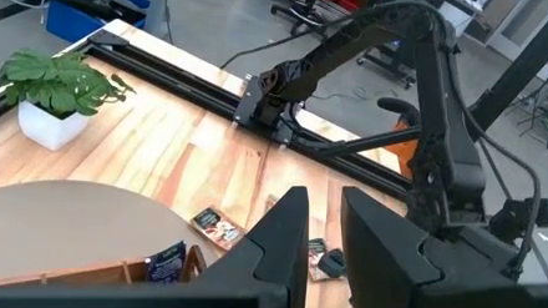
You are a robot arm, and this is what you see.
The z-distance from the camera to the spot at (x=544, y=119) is 4.785 m.
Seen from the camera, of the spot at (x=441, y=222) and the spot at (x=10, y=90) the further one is the spot at (x=10, y=90).
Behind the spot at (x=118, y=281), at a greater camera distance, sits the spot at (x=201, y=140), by 0.282 m.
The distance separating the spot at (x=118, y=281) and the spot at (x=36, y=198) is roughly 0.163 m.
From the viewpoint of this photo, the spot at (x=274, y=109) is 0.804 m away.
